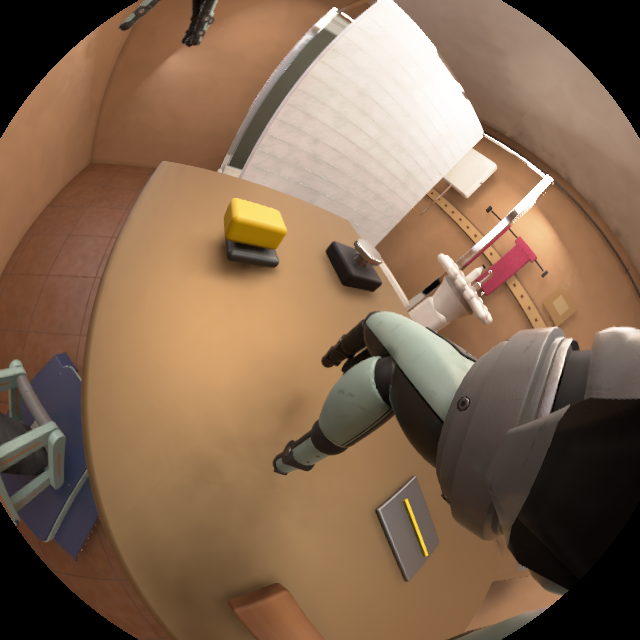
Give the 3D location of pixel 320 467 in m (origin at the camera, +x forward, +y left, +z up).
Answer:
(0.186, 0.000, -0.146)

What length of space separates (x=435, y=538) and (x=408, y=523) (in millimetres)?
81

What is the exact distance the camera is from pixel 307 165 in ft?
4.24

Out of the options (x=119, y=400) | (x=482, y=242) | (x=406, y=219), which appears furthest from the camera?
(x=406, y=219)

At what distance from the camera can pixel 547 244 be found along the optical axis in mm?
1267

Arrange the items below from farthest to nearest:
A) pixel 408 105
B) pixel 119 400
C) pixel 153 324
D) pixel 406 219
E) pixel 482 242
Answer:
pixel 406 219 > pixel 482 242 > pixel 408 105 > pixel 153 324 > pixel 119 400

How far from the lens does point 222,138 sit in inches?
61.72

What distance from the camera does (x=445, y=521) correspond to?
208mm

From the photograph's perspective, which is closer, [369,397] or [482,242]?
[369,397]

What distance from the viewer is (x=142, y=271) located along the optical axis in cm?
18.6

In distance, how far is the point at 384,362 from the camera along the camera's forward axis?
3.46 inches

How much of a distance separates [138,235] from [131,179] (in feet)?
7.15

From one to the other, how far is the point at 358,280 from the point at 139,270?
1.132ft

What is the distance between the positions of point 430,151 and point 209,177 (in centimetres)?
192.9

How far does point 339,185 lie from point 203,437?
5.938 feet

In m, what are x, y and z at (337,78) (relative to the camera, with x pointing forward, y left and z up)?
(0.751, -0.105, 1.444)

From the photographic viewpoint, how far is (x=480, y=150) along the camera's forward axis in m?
1.66

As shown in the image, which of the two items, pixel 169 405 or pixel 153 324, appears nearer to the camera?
pixel 169 405

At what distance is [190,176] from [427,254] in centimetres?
264.6

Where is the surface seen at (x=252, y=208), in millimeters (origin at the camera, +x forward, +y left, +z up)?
(259, 90, 148)

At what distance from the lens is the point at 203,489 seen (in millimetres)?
119

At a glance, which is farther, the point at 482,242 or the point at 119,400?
the point at 482,242

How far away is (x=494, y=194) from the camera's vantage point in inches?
65.27
